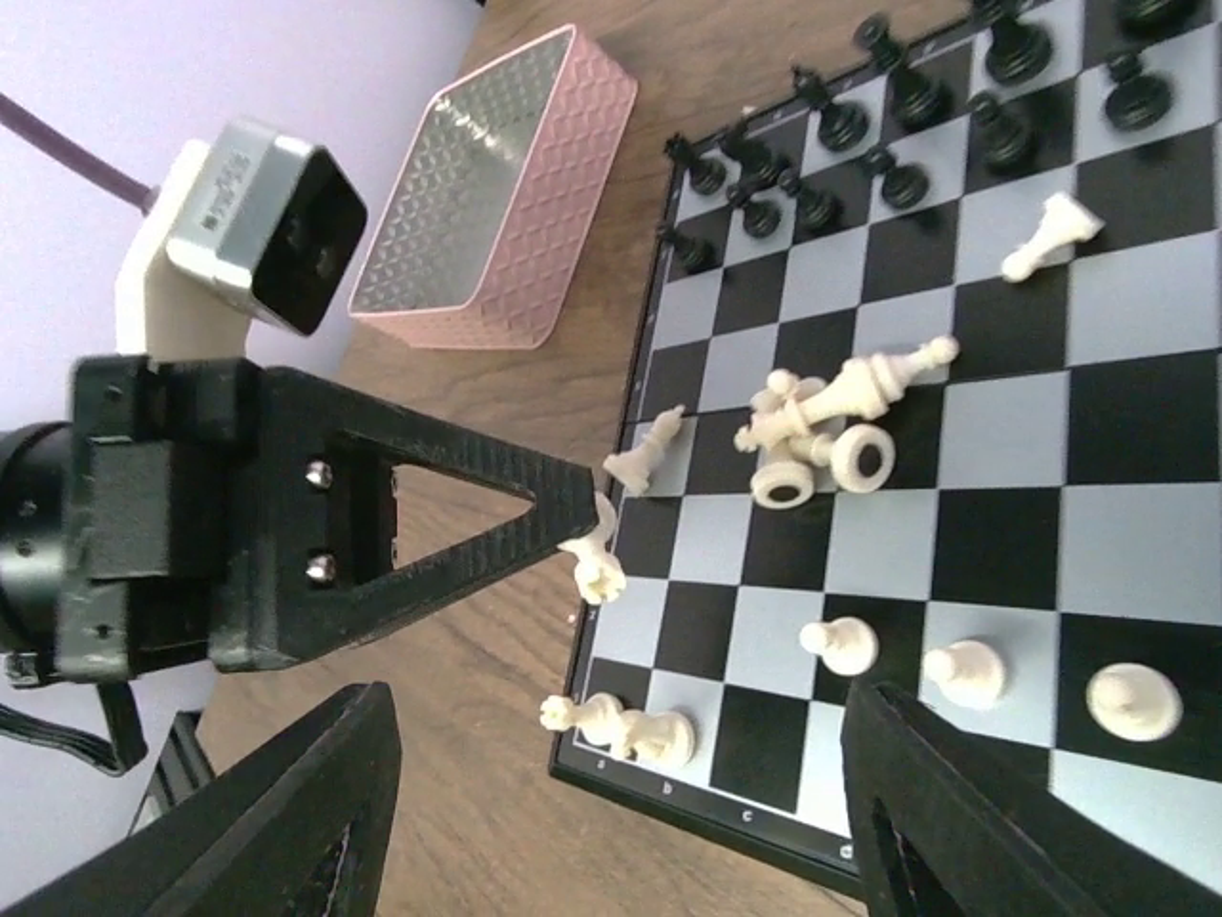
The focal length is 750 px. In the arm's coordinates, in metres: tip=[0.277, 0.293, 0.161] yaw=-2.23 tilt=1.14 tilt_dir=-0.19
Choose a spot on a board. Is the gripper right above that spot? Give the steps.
Board: at (1045, 516)
Going straight down, the gripper lands at: (997, 794)
Error right in the image ≈ 0.027 m
Error up in the image ≈ 0.063 m
Image right, in the arm's axes = (cos(yaw), sin(yaw)) = (cos(-2.23), sin(-2.23)) = (-0.612, -0.790)
Image up, in the arm's axes = (-sin(yaw), cos(yaw)) = (0.790, -0.612)
Move = error right · image right + error up · image up = 0.027 · (-0.612, -0.790) + 0.063 · (0.790, -0.612) = (0.033, -0.060) m
New position = tip + move = (0.277, 0.293) + (0.033, -0.060) = (0.310, 0.233) m
Length of the move = √(0.033² + (-0.060)²) = 0.068 m
Lined up (within 0.02 m)? 0.068 ≥ 0.02, so no
